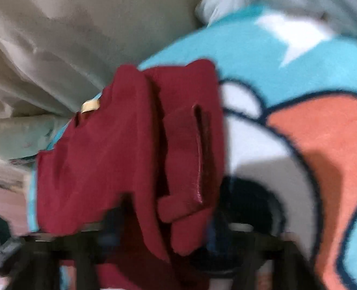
**What depth does the camera see pixel [160, 133] at?**
13 centimeters.

**Roughly how much farther back than pixel [271, 161] is pixel [205, 31]?**
7 centimeters.

**Pixel [105, 246] or pixel [117, 39], which one's closer?**
Pixel [105, 246].

**Which object has the greater depth, pixel [221, 91] or pixel [91, 66]?**
Pixel [91, 66].

**How distant is pixel [160, 133] from pixel [221, 91]?**
7 centimeters.

**Find the real distance, not the image one, between pixel [91, 66] and pixel [271, 161].**
32 centimeters.

